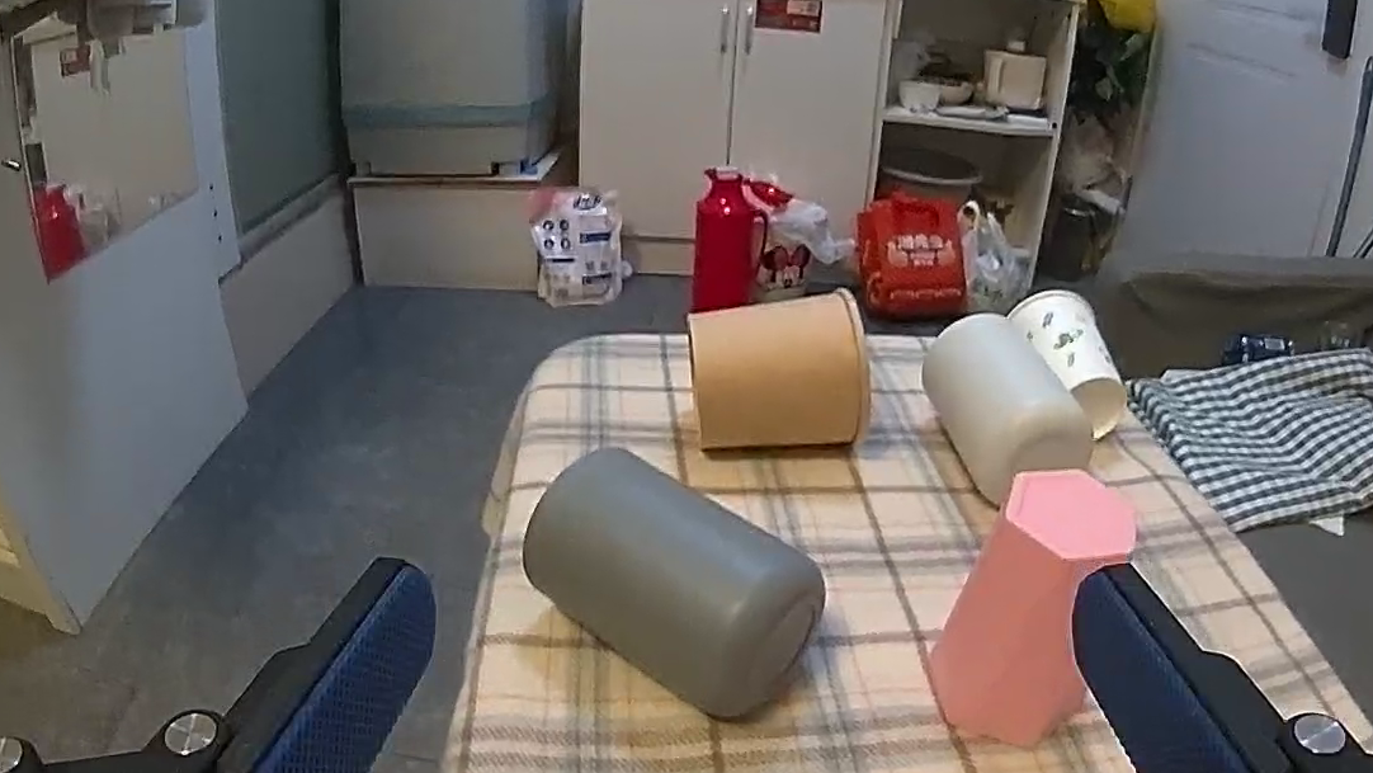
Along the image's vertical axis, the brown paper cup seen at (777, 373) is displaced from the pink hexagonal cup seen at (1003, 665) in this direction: up.
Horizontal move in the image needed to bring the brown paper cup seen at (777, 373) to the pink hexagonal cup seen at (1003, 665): right.
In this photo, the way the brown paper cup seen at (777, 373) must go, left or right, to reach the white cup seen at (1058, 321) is right.
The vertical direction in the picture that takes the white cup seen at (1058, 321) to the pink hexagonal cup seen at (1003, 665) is down.
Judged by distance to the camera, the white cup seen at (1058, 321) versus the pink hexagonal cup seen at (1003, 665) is farther.
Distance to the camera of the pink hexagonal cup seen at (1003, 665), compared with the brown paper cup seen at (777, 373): closer.
